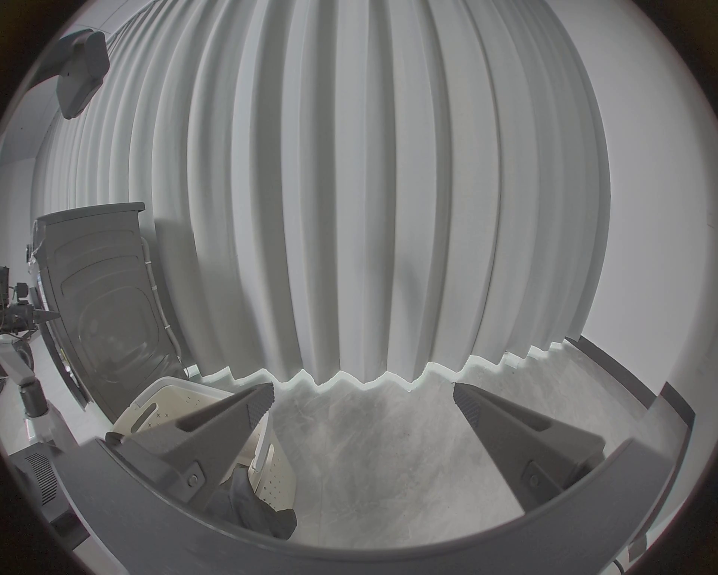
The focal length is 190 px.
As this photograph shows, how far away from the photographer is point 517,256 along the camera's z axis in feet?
2.193

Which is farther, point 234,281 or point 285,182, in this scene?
point 234,281

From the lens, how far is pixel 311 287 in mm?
651

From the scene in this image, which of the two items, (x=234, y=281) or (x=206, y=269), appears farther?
(x=234, y=281)

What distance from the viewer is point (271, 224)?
0.615 m

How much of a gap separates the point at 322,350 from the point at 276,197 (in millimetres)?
594

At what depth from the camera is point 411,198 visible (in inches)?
23.78

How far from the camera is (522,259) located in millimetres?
661

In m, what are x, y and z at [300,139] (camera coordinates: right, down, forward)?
(-0.180, -0.449, 0.489)

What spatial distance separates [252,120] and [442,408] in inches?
49.10

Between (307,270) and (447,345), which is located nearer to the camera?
(307,270)

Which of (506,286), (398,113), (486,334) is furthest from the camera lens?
(486,334)

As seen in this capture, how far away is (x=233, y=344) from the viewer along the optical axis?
0.741m

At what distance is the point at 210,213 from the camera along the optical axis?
57.8 centimetres

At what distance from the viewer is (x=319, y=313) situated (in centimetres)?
70.0

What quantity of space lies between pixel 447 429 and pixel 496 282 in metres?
0.631

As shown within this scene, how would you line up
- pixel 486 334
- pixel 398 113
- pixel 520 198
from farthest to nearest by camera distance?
pixel 486 334 > pixel 520 198 > pixel 398 113

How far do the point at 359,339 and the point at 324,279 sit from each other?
27.1 centimetres

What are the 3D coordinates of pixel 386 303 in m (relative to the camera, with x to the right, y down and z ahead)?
(0.104, 0.061, 0.732)

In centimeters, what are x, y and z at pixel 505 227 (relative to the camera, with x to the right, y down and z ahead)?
(59.4, -24.3, 66.2)

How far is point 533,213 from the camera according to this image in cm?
58.5

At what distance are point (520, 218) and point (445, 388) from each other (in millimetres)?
791

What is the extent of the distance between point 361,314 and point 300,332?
271mm
